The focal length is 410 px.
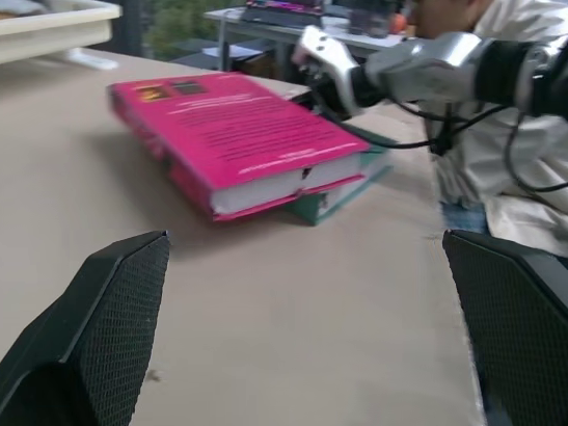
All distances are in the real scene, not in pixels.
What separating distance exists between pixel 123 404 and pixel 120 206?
280 mm

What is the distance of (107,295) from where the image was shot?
66 millimetres

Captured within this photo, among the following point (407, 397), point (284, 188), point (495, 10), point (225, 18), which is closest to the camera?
point (407, 397)

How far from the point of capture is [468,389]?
0.227 metres

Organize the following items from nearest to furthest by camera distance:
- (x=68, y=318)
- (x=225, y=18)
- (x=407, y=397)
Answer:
(x=68, y=318) < (x=407, y=397) < (x=225, y=18)

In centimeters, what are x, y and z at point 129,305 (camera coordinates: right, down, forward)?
(-2.9, 1.7, 7.5)

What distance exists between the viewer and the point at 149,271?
0.285ft

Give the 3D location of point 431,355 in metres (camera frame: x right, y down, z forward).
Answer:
(0.087, 0.085, 0.243)

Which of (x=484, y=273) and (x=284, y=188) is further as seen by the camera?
(x=284, y=188)

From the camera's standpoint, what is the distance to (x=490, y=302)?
0.083 meters

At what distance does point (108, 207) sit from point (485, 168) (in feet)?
2.487

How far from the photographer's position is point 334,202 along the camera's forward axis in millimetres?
370

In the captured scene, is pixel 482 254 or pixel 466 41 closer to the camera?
pixel 482 254

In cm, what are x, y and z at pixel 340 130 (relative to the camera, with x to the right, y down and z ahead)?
(5.1, -7.5, 37.3)

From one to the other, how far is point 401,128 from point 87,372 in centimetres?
61.0

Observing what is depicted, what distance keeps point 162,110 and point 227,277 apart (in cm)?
18.5

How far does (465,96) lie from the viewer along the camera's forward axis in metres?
0.382

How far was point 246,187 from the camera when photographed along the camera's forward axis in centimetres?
28.7

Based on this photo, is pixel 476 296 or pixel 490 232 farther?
pixel 490 232

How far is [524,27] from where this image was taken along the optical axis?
783 millimetres

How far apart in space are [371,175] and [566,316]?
36.9cm

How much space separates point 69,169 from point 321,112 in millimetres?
268

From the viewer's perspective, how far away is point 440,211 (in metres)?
0.384
